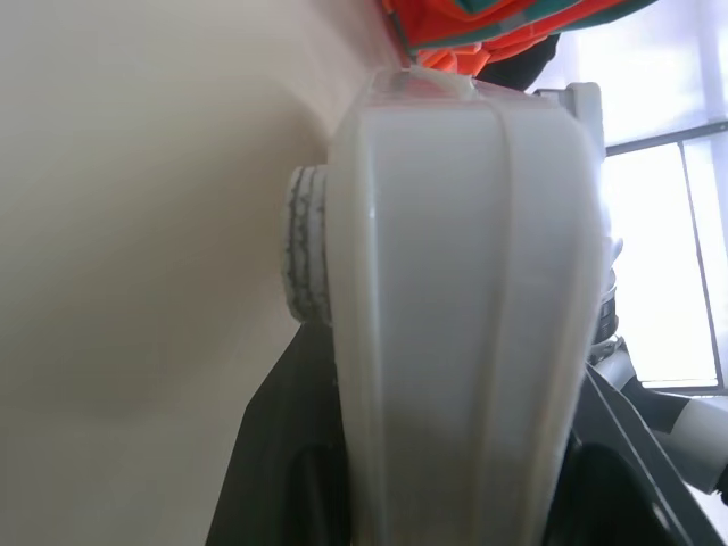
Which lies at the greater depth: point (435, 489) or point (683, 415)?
point (683, 415)
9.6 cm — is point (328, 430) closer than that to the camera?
yes
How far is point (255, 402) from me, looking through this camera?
6.6 cm
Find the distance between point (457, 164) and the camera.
5.7 cm
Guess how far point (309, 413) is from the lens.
6.2 cm
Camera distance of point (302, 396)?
6.5 cm
